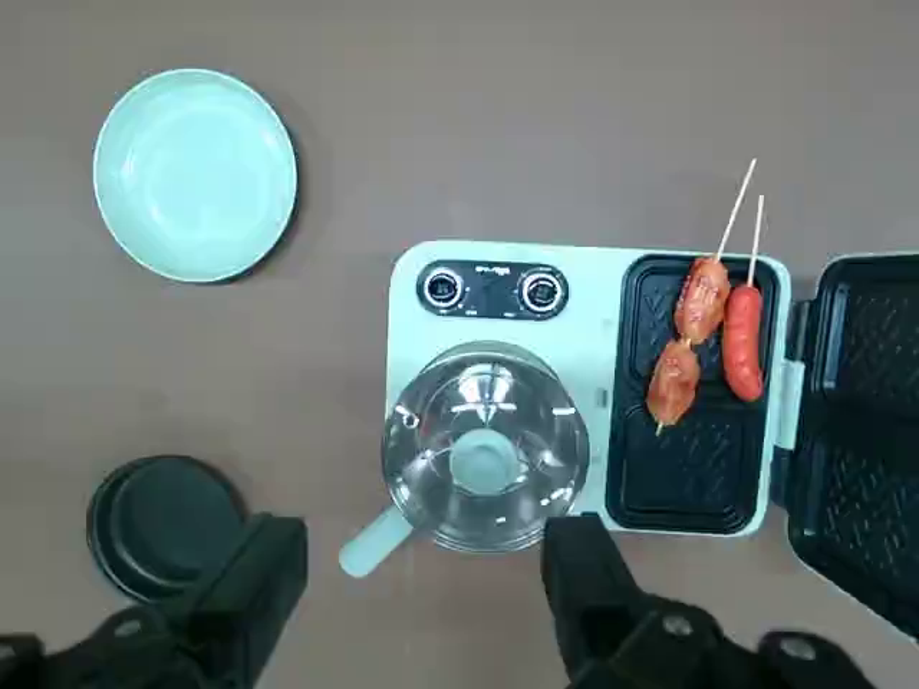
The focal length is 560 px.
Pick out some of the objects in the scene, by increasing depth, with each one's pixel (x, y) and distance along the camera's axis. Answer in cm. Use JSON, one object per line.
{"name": "pot with glass lid", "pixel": [486, 444], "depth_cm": 39.0}
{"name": "meat skewer", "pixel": [704, 296], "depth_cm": 46.5}
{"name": "meat skewer", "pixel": [744, 376], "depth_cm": 47.0}
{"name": "mint green plate", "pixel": [196, 175], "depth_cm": 53.8}
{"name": "black round bowl", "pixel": [154, 524], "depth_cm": 57.8}

